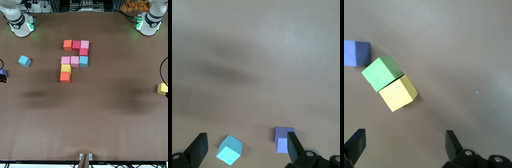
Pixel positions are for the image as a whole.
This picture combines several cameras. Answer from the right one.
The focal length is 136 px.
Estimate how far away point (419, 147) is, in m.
0.407
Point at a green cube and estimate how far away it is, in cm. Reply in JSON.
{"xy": [382, 73], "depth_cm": 30.8}
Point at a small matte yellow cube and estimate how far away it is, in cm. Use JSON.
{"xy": [397, 92], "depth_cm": 31.2}
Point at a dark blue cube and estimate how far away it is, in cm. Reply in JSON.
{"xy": [351, 52], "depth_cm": 31.2}
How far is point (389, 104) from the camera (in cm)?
32.5
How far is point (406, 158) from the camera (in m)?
0.430
